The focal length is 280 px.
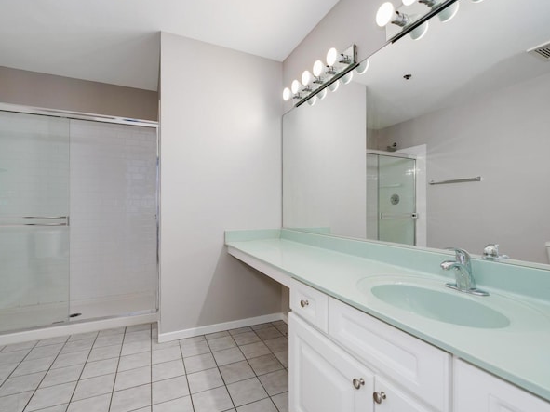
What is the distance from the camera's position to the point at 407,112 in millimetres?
1469

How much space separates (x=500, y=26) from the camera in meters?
1.05

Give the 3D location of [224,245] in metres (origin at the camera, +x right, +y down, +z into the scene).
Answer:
(-0.43, 0.35, 2.40)

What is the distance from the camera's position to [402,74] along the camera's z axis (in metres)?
1.49

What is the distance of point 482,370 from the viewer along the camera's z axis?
56cm

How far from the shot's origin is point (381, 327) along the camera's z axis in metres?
0.80

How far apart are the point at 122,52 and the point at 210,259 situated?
1.99 metres

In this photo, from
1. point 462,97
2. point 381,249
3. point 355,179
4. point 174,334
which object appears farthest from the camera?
point 174,334

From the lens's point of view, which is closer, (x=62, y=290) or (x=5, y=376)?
(x=5, y=376)

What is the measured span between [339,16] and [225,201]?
1578 mm

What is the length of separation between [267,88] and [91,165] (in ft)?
6.95

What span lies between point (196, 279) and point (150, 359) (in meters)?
0.64

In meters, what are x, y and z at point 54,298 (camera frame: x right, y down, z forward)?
(-2.15, 0.90, 2.71)

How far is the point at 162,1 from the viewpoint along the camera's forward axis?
1875 millimetres

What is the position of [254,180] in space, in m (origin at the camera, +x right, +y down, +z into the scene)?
(-0.18, -0.22, 2.52)

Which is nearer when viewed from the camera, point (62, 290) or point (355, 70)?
point (355, 70)

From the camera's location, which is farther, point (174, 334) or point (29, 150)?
point (29, 150)

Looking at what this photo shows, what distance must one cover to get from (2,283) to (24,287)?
170 mm

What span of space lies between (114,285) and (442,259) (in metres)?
3.28

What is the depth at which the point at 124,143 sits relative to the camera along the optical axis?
10.7 ft

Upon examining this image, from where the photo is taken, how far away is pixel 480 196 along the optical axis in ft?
3.71

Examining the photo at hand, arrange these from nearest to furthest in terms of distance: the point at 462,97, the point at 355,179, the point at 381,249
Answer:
the point at 462,97 < the point at 381,249 < the point at 355,179

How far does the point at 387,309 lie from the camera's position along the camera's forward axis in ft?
2.67
